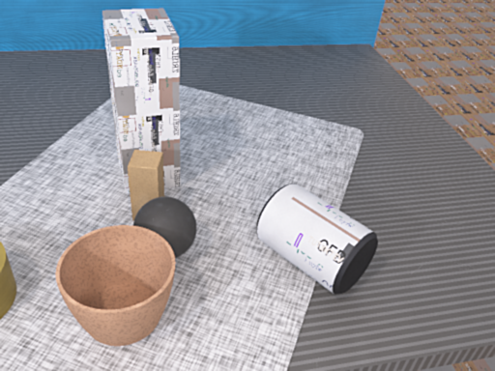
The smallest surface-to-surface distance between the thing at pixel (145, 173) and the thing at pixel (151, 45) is 0.8in.
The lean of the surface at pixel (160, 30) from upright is 90°.
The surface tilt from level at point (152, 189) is 90°.
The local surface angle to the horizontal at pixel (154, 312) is 79°.
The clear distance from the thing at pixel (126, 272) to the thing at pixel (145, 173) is 3.0in.
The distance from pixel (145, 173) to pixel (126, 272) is 4.2in.
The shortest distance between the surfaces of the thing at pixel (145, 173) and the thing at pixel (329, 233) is 4.5in.
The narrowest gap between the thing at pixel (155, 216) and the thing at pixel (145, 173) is 0.4in.
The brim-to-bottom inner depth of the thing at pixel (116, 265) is 2.6in.
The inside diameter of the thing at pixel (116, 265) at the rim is 3.7in.
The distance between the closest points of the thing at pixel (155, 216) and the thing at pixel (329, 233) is 2.5in.
